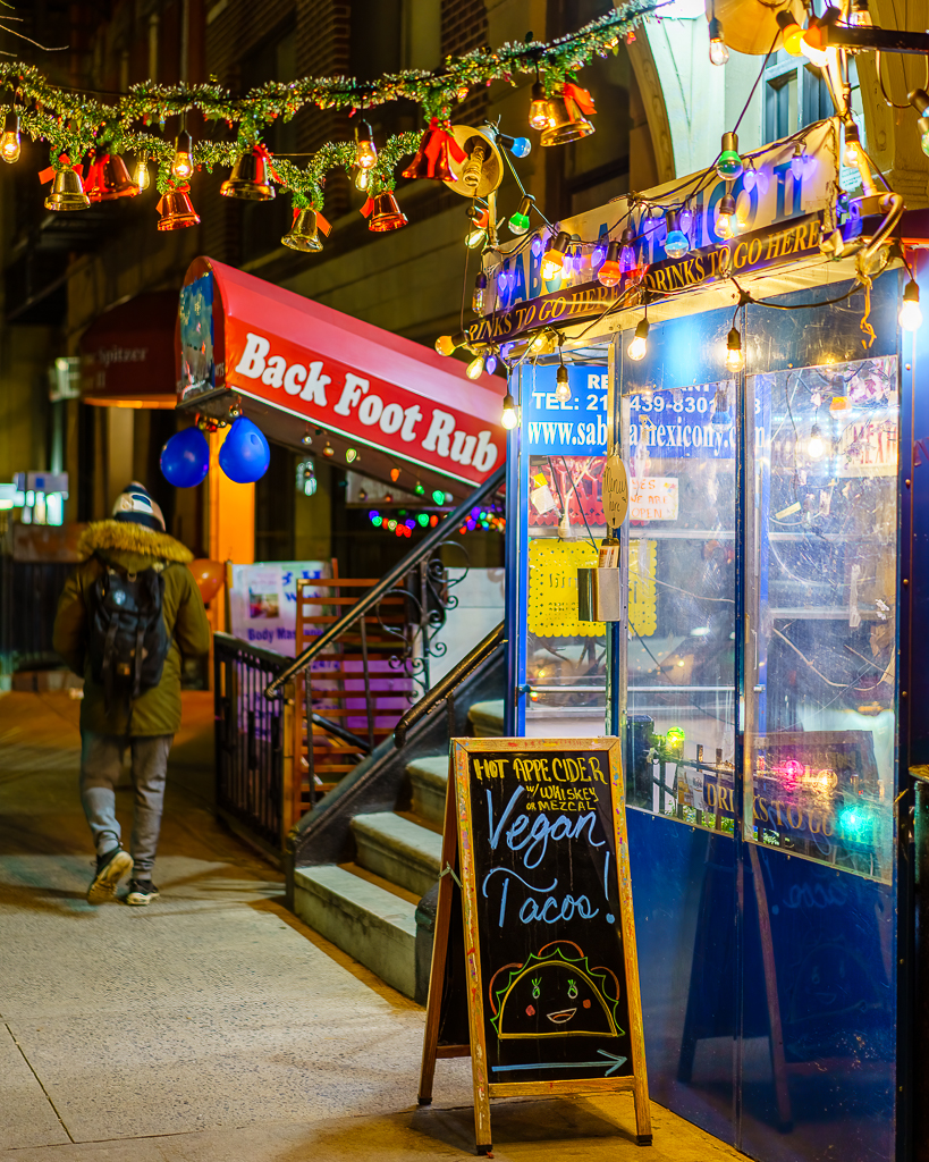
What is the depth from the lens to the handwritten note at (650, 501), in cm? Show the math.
Edge pixels: (629, 498), (678, 498)
Physical span across the view ≈ 19.5 cm
Span in pixels = 678 - 629 = 49 px
Focal length ≈ 1320 px
Depth = focal length × physical span / span in pixels = 1320 × 19.5 / 49 = 525.3 cm
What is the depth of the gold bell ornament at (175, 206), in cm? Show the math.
Edge pixels: (157, 229), (198, 215)
Physical span across the view ≈ 22.4 cm
Span in pixels = √((198 - 157)² + (229 - 215)²) = 43 px
Depth = focal length × physical span / span in pixels = 1320 × 22.4 / 43 = 687.6 cm
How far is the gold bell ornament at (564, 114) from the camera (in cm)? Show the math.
Edge pixels: (564, 82), (564, 144)
Physical span across the view ≈ 25.8 cm
Span in pixels = 144 - 82 = 62 px
Depth = focal length × physical span / span in pixels = 1320 × 25.8 / 62 = 549.3 cm
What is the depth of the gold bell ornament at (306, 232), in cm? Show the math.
Edge pixels: (310, 206), (291, 248)
Physical span across the view ≈ 23.9 cm
Span in pixels = √((310 - 291)² + (248 - 206)²) = 46 px
Depth = focal length × physical span / span in pixels = 1320 × 23.9 / 46 = 685.8 cm
